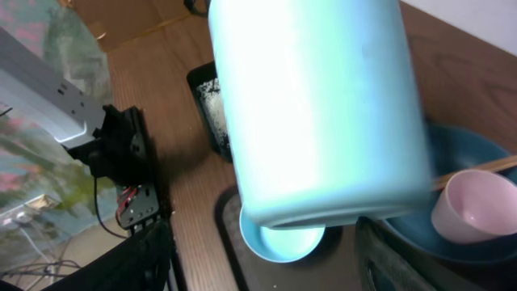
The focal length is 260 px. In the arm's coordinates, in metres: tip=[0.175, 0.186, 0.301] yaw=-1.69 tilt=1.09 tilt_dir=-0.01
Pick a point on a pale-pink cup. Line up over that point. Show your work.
Pale-pink cup: pixel (474, 211)
Spot straight below the gripper: below the image
Offset right in the image ≈ 0.220 m
Offset up in the image ≈ 0.101 m
Image right, in the arm's axes = (cos(yaw), sin(yaw)) = (cos(-1.69), sin(-1.69)) = (-0.119, -0.993)
Image up, in the arm's axes = (-sin(yaw), cos(yaw)) = (0.993, -0.119)
Move = offset right × image right + offset up × image up = 0.220 × (-0.119, -0.993) + 0.101 × (0.993, -0.119) = (0.074, -0.230) m
New position = tip + move = (0.175, 0.186) + (0.074, -0.230) = (0.249, -0.044) m
Length of the move = √(0.074² + (-0.230)²) = 0.242 m
Lined up already (within 0.02 m)? 0.242 ≥ 0.02, so no
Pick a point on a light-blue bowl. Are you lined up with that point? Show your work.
Light-blue bowl: pixel (283, 246)
Spot straight below the gripper: below the image
Offset right in the image ≈ -0.020 m
Offset up in the image ≈ 0.085 m
Image right, in the arm's axes = (cos(yaw), sin(yaw)) = (cos(-1.69), sin(-1.69)) = (-0.119, -0.993)
Image up, in the arm's axes = (-sin(yaw), cos(yaw)) = (0.993, -0.119)
Move = offset right × image right + offset up × image up = -0.020 × (-0.119, -0.993) + 0.085 × (0.993, -0.119) = (0.087, 0.010) m
New position = tip + move = (0.175, 0.186) + (0.087, 0.010) = (0.262, 0.196) m
Length of the move = √(0.087² + 0.010²) = 0.088 m
Lined up (within 0.02 m)? 0.088 ≥ 0.02, so no
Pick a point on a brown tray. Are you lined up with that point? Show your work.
Brown tray: pixel (325, 271)
Spot straight below the gripper: below the image
Offset right in the image ≈ 0.036 m
Offset up in the image ≈ 0.051 m
Image right, in the arm's axes = (cos(yaw), sin(yaw)) = (cos(-1.69), sin(-1.69)) = (-0.119, -0.993)
Image up, in the arm's axes = (-sin(yaw), cos(yaw)) = (0.993, -0.119)
Move = offset right × image right + offset up × image up = 0.036 × (-0.119, -0.993) + 0.051 × (0.993, -0.119) = (0.046, -0.042) m
New position = tip + move = (0.175, 0.186) + (0.046, -0.042) = (0.221, 0.144) m
Length of the move = √(0.046² + (-0.042)²) = 0.062 m
Lined up (within 0.02 m)? 0.062 ≥ 0.02, so no
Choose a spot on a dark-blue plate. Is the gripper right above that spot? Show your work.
Dark-blue plate: pixel (462, 149)
Spot straight below the gripper: below the image
Offset right in the image ≈ 0.260 m
Offset up in the image ≈ 0.205 m
Image right, in the arm's axes = (cos(yaw), sin(yaw)) = (cos(-1.69), sin(-1.69)) = (-0.119, -0.993)
Image up, in the arm's axes = (-sin(yaw), cos(yaw)) = (0.993, -0.119)
Move = offset right × image right + offset up × image up = 0.260 × (-0.119, -0.993) + 0.205 × (0.993, -0.119) = (0.173, -0.283) m
New position = tip + move = (0.175, 0.186) + (0.173, -0.283) = (0.348, -0.097) m
Length of the move = √(0.173² + (-0.283)²) = 0.332 m
Lined up (within 0.02 m)? 0.332 ≥ 0.02, so no
